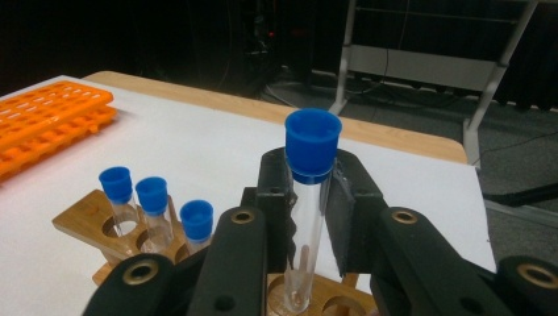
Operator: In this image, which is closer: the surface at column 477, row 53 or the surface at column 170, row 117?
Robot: the surface at column 170, row 117
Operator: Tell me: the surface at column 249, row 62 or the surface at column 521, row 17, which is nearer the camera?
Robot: the surface at column 521, row 17
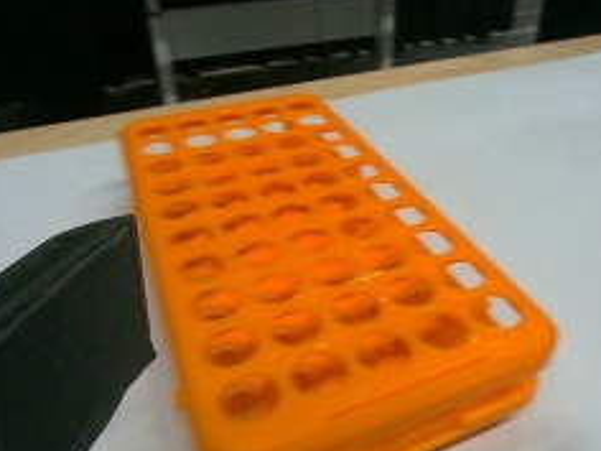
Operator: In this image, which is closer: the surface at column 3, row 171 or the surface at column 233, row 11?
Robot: the surface at column 3, row 171
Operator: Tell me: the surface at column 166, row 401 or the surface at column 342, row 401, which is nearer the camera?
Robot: the surface at column 342, row 401
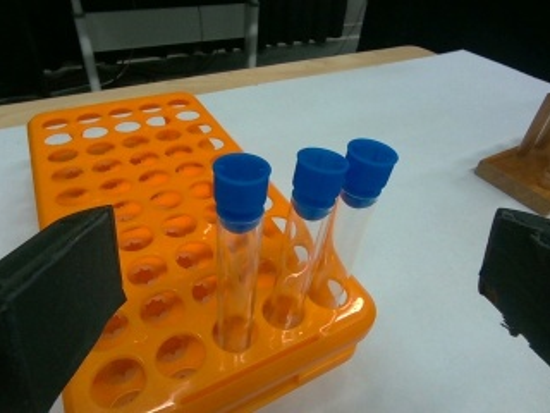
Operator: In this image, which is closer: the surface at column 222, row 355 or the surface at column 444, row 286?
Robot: the surface at column 222, row 355
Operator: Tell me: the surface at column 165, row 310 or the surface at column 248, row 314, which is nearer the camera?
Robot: the surface at column 248, row 314
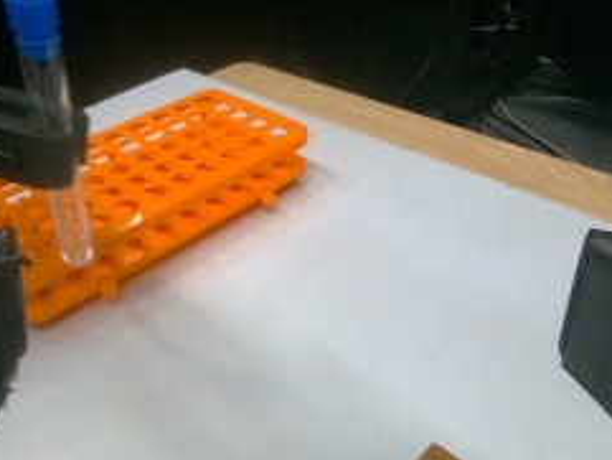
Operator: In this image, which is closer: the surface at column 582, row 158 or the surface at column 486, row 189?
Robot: the surface at column 486, row 189
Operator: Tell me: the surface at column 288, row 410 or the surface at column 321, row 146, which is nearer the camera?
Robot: the surface at column 288, row 410
